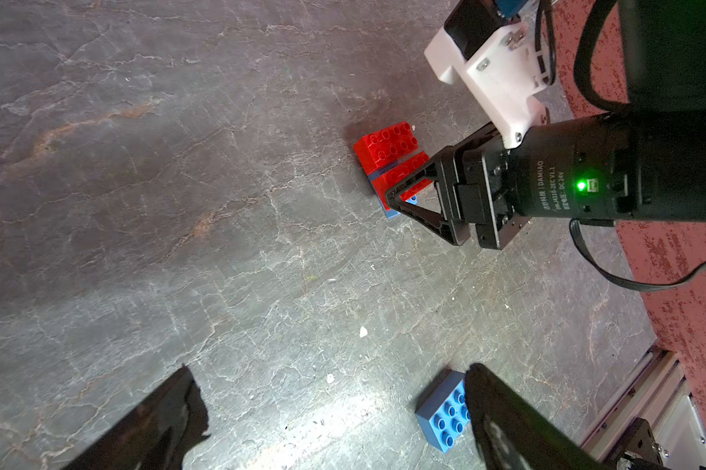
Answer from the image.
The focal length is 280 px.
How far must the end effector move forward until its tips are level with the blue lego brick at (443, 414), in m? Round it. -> About 0.09 m, forward only.
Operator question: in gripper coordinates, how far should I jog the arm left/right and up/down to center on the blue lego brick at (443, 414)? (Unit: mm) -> It's 106 mm to the right and 178 mm down.
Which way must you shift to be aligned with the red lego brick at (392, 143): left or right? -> Confirmed: right.
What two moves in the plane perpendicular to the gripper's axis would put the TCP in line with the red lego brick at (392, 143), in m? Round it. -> The sideways and vertical offset from the gripper's axis to the red lego brick at (392, 143) is 0.06 m to the right and 0.03 m up.
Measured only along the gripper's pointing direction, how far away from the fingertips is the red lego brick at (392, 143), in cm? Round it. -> Estimated 22 cm.
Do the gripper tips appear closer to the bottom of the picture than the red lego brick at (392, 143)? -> Yes.
